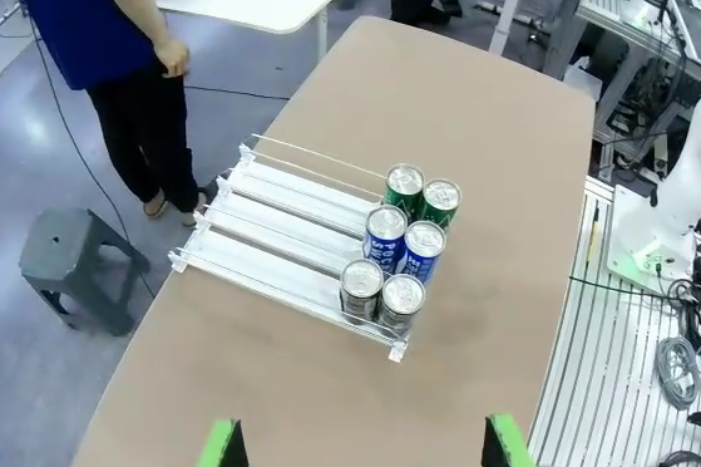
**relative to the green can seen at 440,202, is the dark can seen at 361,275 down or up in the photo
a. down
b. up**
a. down

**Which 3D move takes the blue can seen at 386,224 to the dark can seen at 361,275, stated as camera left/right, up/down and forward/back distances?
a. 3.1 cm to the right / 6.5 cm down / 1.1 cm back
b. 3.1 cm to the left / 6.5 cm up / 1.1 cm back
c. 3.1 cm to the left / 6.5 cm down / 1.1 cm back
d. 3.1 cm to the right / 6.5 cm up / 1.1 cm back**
c. 3.1 cm to the left / 6.5 cm down / 1.1 cm back

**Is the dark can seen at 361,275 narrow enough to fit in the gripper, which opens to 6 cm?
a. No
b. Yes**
b. Yes

